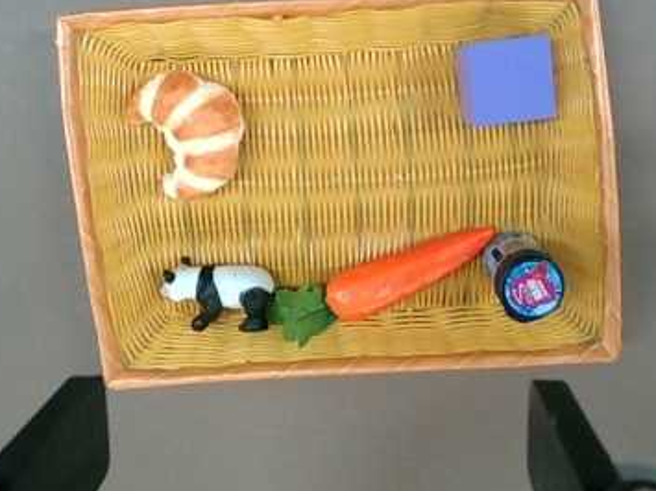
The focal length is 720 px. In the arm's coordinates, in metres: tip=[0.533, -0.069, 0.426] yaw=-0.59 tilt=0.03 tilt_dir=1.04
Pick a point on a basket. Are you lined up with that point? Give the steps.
Basket: pixel (363, 163)
Where the gripper would land: (352, 196)
Gap right in the image ≈ 0.010 m
Gap up in the image ≈ 0.027 m
Image right, in the arm's axes = (cos(yaw), sin(yaw)) = (cos(-0.59), sin(-0.59)) = (0.831, -0.556)
Image up, in the arm's axes = (-sin(yaw), cos(yaw)) = (0.556, 0.831)
Move = gap right · image right + gap up · image up = 0.010 · (0.831, -0.556) + 0.027 · (0.556, 0.831) = (0.023, 0.017) m
New position = tip + move = (0.533, -0.069) + (0.023, 0.017) = (0.556, -0.052) m
Distance to move = √(0.023² + 0.017²) = 0.029 m
Lined up (within 0.02 m)? 0.029 ≥ 0.02, so no
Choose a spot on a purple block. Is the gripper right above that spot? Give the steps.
Purple block: pixel (507, 74)
Where the gripper would land: (352, 196)
Gap right in the image ≈ 0.115 m
Gap up in the image ≈ 0.094 m
Image right, in the arm's axes = (cos(yaw), sin(yaw)) = (cos(-0.59), sin(-0.59)) = (0.831, -0.556)
Image up, in the arm's axes = (-sin(yaw), cos(yaw)) = (0.556, 0.831)
Move = gap right · image right + gap up · image up = 0.115 · (0.831, -0.556) + 0.094 · (0.556, 0.831) = (0.148, 0.014) m
New position = tip + move = (0.533, -0.069) + (0.148, 0.014) = (0.681, -0.055) m
Distance to move = √(0.148² + 0.014²) = 0.149 m
Lined up (within 0.02 m)? 0.149 ≥ 0.02, so no
